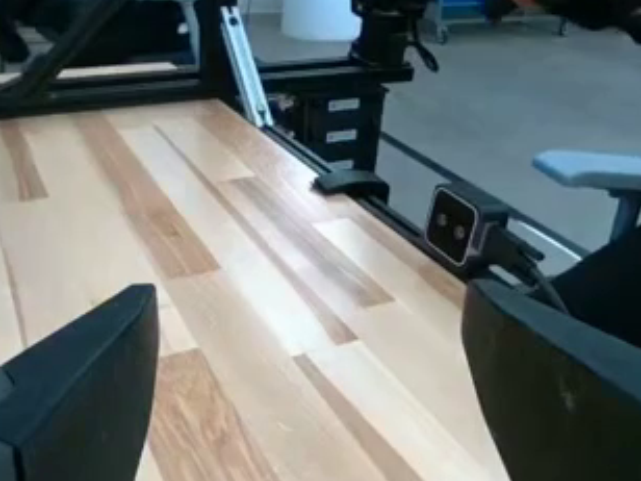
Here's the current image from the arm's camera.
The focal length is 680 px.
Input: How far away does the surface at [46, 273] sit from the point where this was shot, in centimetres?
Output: approx. 43.1 cm
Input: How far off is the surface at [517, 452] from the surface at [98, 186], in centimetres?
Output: approx. 51.6 cm
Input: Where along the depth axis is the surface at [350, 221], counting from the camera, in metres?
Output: approx. 0.537 m
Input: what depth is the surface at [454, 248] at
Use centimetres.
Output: approx. 47.2 cm
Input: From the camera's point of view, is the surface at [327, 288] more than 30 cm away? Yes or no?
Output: yes
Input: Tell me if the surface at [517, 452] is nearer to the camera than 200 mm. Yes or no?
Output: yes
